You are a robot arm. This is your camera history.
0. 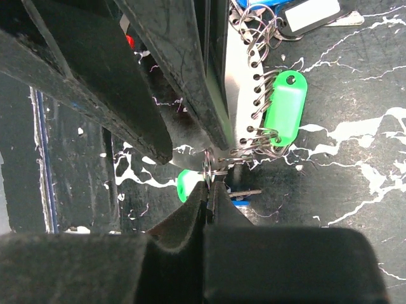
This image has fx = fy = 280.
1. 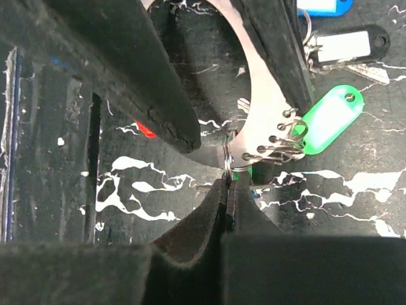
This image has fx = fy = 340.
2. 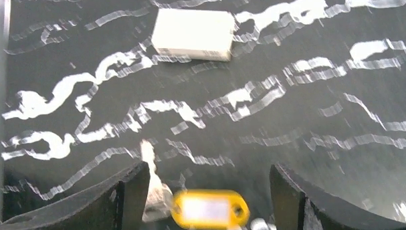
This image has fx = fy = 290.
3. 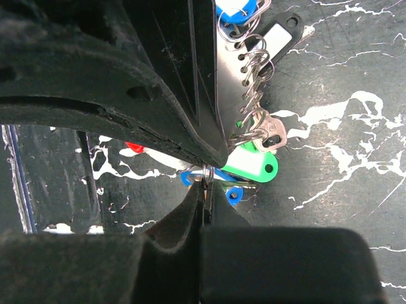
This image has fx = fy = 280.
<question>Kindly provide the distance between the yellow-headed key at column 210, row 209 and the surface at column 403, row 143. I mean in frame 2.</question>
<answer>5.2 in.</answer>
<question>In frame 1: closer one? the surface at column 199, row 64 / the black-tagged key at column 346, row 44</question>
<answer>The black-tagged key at column 346, row 44.</answer>
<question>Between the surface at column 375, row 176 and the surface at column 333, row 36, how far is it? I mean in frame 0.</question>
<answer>3.5 in.</answer>
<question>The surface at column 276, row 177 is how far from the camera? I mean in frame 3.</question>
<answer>7.5 in.</answer>
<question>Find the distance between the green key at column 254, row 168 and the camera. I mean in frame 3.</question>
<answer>6.9 in.</answer>
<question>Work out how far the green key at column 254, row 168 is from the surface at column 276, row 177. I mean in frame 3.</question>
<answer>1.0 in.</answer>
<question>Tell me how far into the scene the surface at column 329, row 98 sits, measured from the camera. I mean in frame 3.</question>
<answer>6.8 in.</answer>
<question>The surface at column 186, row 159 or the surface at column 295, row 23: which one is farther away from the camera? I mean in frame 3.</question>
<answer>The surface at column 295, row 23.</answer>
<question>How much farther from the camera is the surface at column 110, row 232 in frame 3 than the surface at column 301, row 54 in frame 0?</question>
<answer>2.5 in.</answer>
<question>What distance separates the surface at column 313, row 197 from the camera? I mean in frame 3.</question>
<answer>7.3 in.</answer>
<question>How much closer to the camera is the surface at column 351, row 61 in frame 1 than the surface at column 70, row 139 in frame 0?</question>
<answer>2.2 in.</answer>
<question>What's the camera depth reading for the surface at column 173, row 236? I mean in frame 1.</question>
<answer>3.3 in.</answer>
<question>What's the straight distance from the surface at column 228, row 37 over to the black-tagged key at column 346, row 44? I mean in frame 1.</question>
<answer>2.9 in.</answer>
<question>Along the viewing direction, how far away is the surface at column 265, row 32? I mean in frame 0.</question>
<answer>6.5 in.</answer>
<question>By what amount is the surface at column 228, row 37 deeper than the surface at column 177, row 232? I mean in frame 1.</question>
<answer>5.0 in.</answer>
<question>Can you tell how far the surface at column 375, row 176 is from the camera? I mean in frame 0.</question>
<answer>6.3 in.</answer>
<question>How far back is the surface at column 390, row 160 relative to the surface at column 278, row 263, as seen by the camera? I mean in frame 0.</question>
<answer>5.0 in.</answer>
